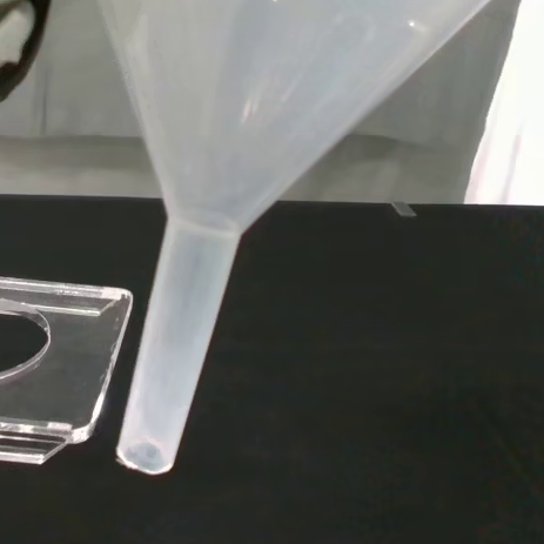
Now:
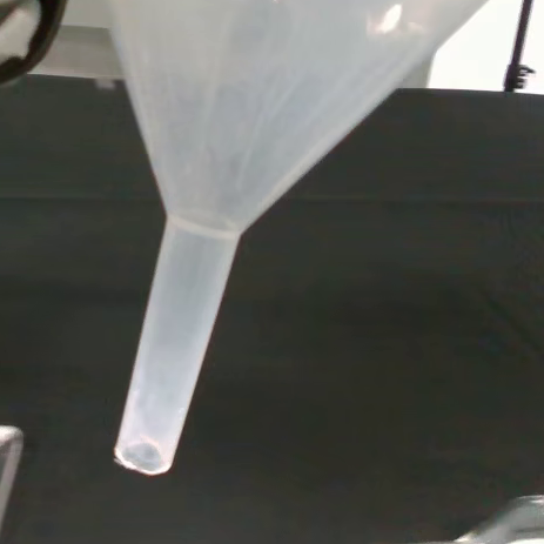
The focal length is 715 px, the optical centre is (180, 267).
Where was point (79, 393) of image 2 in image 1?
out of view
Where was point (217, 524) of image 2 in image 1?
out of view
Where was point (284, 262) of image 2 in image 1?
[354, 424]
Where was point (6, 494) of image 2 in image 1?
out of view
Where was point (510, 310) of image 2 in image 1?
out of view
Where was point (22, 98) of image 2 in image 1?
[108, 228]
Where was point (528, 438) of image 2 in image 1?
out of view
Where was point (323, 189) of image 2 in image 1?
[387, 335]
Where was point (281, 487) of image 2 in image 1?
out of view
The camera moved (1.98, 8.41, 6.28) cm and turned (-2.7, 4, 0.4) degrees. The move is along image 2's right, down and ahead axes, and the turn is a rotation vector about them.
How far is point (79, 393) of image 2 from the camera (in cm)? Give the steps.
In image 1: out of view, so can't triangulate
Depth: about 31.1 cm
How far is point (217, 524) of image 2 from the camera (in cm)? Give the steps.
In image 1: out of view, so can't triangulate
Depth: about 25.3 cm
